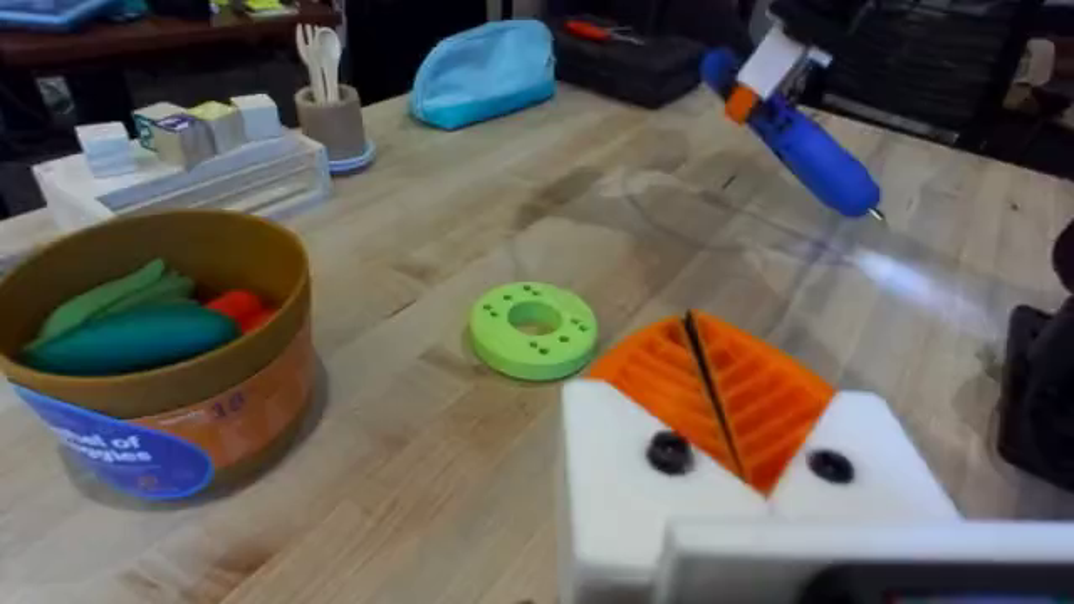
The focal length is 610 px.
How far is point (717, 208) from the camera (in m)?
0.62
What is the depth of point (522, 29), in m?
0.76
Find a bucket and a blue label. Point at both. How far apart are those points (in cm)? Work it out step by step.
Bucket: pixel (173, 428), depth: about 26.7 cm
Blue label: pixel (151, 463), depth: about 27.8 cm
Offset across the image: about 2.5 cm
Depth offset = 27.8 - 26.7 = 1.1 cm
Distance = sqrt(offset across the image^2 + depth offset^2) = sqrt(2.5^2 + 1.1^2) = 2.7 cm
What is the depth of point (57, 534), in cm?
29.0
